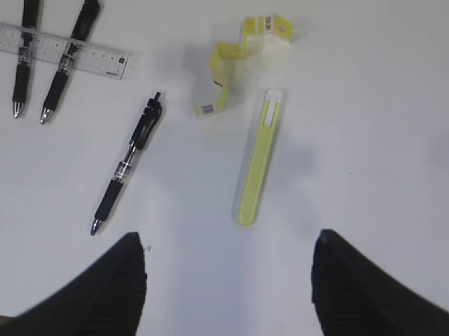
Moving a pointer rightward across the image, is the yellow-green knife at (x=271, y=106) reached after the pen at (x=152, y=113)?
yes
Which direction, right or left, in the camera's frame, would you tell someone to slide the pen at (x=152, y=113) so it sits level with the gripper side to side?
right
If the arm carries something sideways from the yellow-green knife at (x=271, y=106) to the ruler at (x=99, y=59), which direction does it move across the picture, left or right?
left
